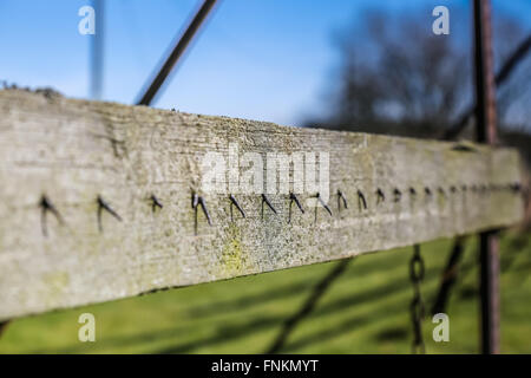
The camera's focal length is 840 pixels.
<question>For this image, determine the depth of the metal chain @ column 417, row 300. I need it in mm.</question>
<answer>roughly 1230 millimeters</answer>
